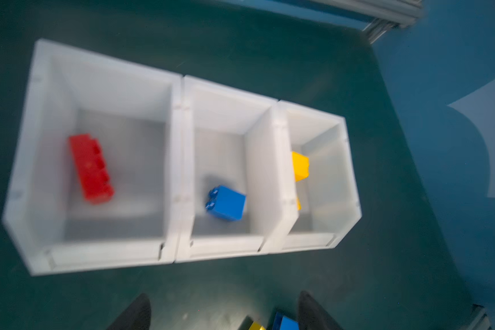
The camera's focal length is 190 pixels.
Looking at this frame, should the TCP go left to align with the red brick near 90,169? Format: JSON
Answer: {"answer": true}
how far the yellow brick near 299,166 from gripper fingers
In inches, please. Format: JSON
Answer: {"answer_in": 9.4}
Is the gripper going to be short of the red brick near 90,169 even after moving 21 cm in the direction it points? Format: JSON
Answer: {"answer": false}
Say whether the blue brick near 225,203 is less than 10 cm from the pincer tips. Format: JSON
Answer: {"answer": false}
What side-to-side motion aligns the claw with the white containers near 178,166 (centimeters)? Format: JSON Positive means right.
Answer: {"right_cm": -4.3}
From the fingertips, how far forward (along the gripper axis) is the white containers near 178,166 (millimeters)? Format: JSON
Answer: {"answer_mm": 102}
